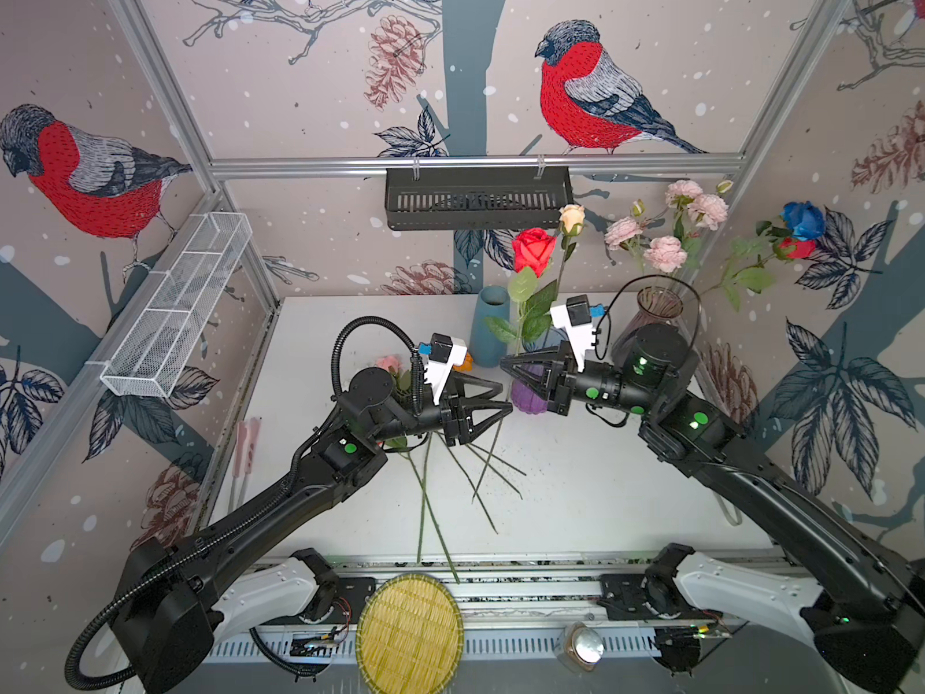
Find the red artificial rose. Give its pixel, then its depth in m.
(745, 269), 0.814 m
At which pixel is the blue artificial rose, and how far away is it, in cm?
(804, 221), 72.9 cm
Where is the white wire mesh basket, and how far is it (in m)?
(147, 368), 0.702 m
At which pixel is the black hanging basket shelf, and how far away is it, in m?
(459, 196), 1.103 m
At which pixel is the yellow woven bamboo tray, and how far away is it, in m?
(410, 634), 0.704 m
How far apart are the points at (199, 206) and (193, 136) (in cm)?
14.4
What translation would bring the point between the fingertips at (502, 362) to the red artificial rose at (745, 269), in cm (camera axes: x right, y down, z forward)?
49.8, -16.6, 21.7
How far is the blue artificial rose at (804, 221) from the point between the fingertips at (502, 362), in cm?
60.4
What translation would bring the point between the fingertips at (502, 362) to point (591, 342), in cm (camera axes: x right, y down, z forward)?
11.1, -2.9, -4.9
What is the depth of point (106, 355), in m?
0.656
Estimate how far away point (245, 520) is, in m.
0.457
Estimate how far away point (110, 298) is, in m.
0.715
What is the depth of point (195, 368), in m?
0.939
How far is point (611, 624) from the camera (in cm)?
72.2
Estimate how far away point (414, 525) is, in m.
0.833
